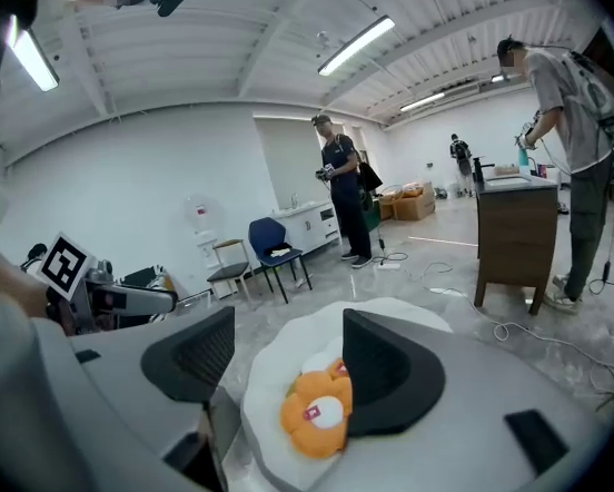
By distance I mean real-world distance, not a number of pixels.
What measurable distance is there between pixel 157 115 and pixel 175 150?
61.9 cm

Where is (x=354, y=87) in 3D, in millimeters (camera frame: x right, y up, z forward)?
(914, 2751, 2211)

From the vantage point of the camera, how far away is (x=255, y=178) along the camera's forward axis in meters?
2.260

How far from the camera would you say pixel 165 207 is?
5.190 ft

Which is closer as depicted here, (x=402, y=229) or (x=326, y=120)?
(x=326, y=120)

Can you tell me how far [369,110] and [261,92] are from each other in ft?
9.833

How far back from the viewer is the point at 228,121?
191.5cm

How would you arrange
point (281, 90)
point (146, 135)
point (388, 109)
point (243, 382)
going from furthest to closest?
1. point (388, 109)
2. point (281, 90)
3. point (146, 135)
4. point (243, 382)

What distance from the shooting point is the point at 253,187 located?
2.247 metres

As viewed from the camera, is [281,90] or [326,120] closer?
[326,120]

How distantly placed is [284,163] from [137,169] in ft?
7.118

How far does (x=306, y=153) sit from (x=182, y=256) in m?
2.701

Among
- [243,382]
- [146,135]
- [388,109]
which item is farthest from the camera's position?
[388,109]

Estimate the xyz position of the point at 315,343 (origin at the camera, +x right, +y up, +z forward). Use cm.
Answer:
(4.7, -47.8, 77.9)

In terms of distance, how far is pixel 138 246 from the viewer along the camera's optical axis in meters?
1.437

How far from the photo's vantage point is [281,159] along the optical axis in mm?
2588

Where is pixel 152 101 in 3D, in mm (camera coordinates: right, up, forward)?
(-1902, 1779, 1141)

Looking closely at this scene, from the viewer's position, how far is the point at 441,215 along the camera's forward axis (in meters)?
2.845

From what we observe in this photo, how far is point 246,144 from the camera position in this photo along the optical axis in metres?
2.126

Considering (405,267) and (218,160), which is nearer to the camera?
(405,267)

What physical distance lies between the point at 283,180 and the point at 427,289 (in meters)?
2.417

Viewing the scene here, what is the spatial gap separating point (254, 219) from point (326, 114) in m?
2.873

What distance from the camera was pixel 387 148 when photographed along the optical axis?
14.880 ft
